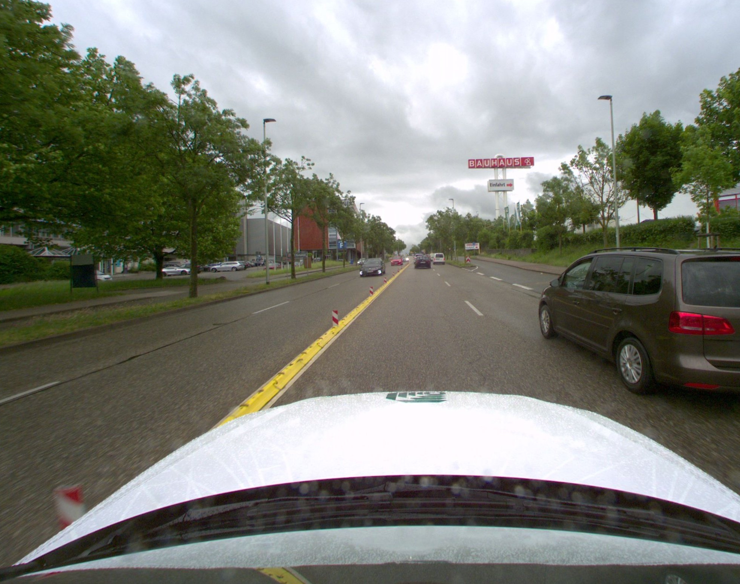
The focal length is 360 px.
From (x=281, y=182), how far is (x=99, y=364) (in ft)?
69.0

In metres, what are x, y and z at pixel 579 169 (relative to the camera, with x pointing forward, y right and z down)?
(22.53, 14.30, -8.20)

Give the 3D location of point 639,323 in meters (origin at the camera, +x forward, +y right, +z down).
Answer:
(3.69, 2.93, 0.35)

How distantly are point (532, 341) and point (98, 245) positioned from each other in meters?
31.9

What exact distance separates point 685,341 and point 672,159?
86.1 ft

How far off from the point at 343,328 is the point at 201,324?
4.32 m

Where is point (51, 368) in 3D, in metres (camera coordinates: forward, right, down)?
(6.55, -4.98, 1.15)

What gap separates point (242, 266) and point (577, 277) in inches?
2289

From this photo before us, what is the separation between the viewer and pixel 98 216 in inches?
758

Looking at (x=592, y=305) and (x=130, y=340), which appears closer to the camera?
(x=592, y=305)

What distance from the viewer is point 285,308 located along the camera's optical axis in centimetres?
1258

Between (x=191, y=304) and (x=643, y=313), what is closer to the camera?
(x=643, y=313)

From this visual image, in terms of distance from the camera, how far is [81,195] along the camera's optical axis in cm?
1703

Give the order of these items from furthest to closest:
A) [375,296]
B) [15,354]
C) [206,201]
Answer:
1. [206,201]
2. [375,296]
3. [15,354]

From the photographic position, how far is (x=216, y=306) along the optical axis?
14877 millimetres

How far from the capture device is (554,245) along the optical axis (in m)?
37.7

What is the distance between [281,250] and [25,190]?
1316 inches

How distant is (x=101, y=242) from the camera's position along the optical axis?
27.7 meters

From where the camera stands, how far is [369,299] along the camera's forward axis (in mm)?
12635

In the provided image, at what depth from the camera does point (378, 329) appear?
7.83 m

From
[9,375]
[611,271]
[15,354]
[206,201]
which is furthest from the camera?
[206,201]

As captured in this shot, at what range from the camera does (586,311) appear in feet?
15.8

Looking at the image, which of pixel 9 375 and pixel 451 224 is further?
pixel 451 224
